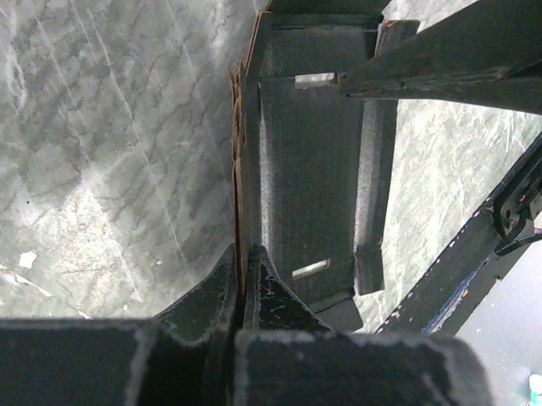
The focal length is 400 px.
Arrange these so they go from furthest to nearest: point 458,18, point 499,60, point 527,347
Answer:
point 527,347, point 458,18, point 499,60

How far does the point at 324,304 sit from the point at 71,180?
0.187 metres

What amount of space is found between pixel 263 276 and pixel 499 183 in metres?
0.345

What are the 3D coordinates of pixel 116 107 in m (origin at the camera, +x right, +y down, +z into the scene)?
(-0.068, -0.042, 0.172)

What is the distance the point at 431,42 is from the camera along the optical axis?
0.466 ft

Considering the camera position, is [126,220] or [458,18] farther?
[126,220]

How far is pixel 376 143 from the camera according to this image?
258mm

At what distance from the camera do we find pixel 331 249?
10.70 inches

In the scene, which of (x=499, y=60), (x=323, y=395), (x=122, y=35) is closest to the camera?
(x=323, y=395)

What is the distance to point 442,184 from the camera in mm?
323

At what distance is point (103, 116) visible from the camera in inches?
6.71

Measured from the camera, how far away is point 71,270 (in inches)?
7.26

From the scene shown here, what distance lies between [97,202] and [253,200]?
0.082 metres

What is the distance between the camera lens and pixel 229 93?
0.199m

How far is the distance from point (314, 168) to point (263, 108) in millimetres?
52

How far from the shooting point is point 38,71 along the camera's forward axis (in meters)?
0.153

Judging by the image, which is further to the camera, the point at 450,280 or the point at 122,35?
the point at 450,280

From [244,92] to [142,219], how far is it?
3.20 inches

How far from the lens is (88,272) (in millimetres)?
189

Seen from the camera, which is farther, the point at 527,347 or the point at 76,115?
the point at 527,347

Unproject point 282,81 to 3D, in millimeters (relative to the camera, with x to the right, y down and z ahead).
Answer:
(6, -64, 210)

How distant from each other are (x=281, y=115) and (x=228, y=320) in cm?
15.5

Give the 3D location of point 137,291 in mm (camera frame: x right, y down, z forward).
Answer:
(-70, 47, 207)
